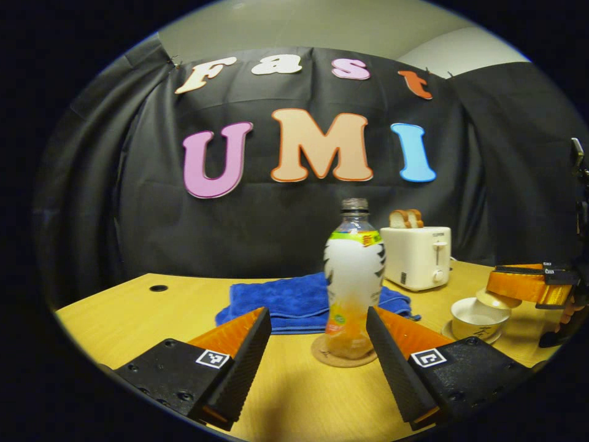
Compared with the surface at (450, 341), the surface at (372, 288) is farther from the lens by 0.110 m.
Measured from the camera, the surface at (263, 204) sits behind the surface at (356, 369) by 0.545 m.
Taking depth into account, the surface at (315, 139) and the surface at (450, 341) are 0.776 m apart.
